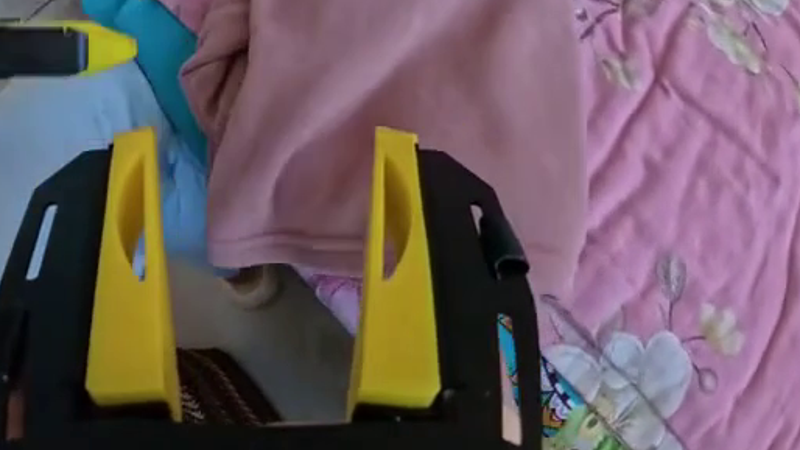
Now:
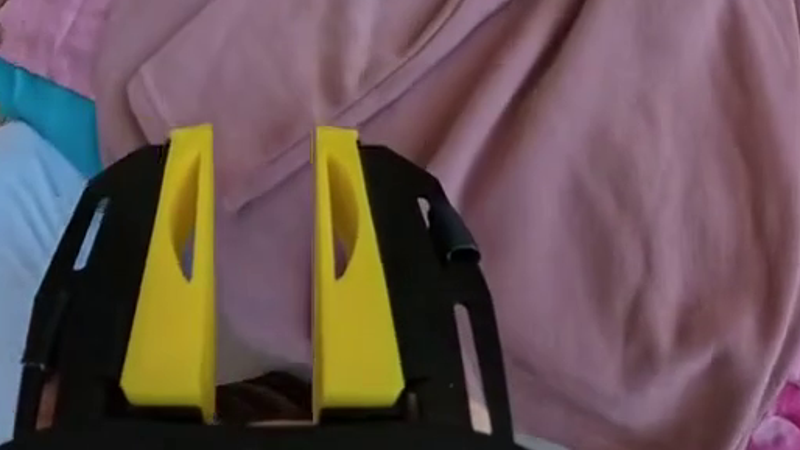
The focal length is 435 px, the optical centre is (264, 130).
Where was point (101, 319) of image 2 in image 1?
on the gripper
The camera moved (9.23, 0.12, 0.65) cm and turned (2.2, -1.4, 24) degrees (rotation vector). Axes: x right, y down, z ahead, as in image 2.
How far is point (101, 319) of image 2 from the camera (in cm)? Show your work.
Match in image 1: it moves with the camera, so can't triangulate
Depth: about 6.8 cm
